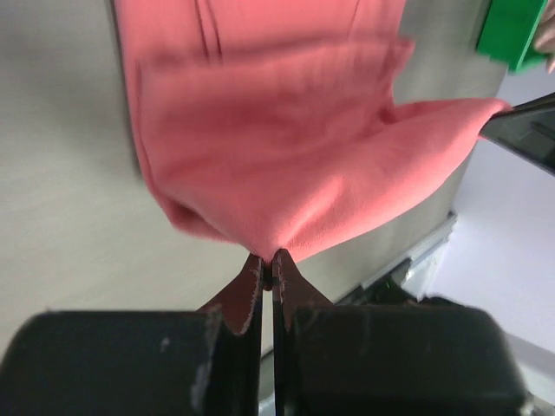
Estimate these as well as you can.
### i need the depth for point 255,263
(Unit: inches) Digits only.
4.7

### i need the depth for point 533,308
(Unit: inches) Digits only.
29.5

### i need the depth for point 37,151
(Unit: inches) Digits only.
6.9

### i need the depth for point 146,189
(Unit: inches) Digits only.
8.9

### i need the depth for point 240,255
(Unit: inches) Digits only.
12.8

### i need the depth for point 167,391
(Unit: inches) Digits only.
1.1

